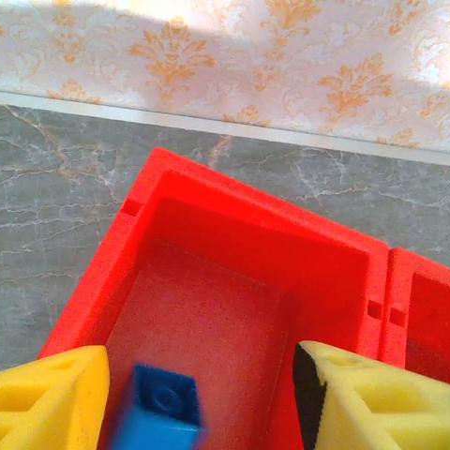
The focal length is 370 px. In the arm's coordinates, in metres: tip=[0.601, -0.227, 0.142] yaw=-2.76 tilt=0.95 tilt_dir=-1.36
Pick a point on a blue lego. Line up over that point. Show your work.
Blue lego: at (157, 408)
Going straight down, the gripper lands at: (159, 385)
Gap right in the image ≈ -0.001 m
Gap up in the image ≈ -0.009 m
Image right, in the arm's axes = (cos(yaw), sin(yaw)) = (cos(-2.76), sin(-2.76)) = (-0.928, -0.372)
Image up, in the arm's axes = (-sin(yaw), cos(yaw)) = (0.372, -0.928)
Move = gap right · image right + gap up · image up = -0.001 · (-0.928, -0.372) + (-0.009) · (0.372, -0.928) = (-0.002, 0.009) m
Goal = tip + move = (0.601, -0.227) + (-0.002, 0.009) = (0.599, -0.218) m
Length of the move = √((-0.002)² + 0.009²) = 0.009 m
Lined up before moving (within 0.02 m)? 0.009 < 0.02, so yes
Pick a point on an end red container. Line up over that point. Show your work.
End red container: at (128, 239)
Going straight down, the gripper lands at: (159, 385)
Gap right in the image ≈ -0.020 m
Gap up in the image ≈ 0.052 m
Image right, in the arm's axes = (cos(yaw), sin(yaw)) = (cos(-2.76), sin(-2.76)) = (-0.928, -0.372)
Image up, in the arm's axes = (-sin(yaw), cos(yaw)) = (0.372, -0.928)
Move = gap right · image right + gap up · image up = -0.020 · (-0.928, -0.372) + 0.052 · (0.372, -0.928) = (0.038, -0.041) m
Goal = tip + move = (0.601, -0.227) + (0.038, -0.041) = (0.639, -0.268) m
Length of the move = √(0.038² + (-0.041)²) = 0.056 m
Lined up before moving (within 0.02 m)? 0.056 ≥ 0.02, so no
